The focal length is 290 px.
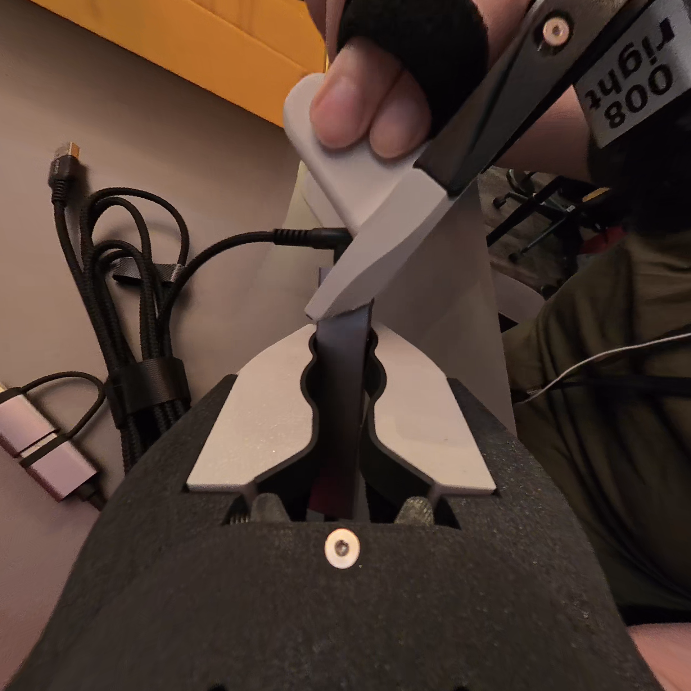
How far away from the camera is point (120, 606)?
0.140 feet

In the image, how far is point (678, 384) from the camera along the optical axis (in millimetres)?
209

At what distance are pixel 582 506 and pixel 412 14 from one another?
383mm

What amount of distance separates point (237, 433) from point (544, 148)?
375 mm

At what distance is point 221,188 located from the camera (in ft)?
0.668

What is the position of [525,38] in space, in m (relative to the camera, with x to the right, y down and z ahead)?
(0.042, -0.072, 0.068)

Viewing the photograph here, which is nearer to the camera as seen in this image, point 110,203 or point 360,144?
point 360,144

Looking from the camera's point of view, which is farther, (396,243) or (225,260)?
(225,260)

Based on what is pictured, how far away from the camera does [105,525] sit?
0.056 m

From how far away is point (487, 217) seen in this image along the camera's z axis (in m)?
1.686

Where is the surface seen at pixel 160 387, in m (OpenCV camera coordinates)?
(-0.083, 0.019, 0.131)

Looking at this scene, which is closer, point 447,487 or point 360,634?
point 360,634

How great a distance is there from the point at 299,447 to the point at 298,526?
2.0cm

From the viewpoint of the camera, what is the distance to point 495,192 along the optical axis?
5.998ft

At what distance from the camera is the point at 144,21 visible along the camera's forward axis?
191mm

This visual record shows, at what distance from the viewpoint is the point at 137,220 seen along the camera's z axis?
0.161 metres

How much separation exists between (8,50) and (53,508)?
26.5cm
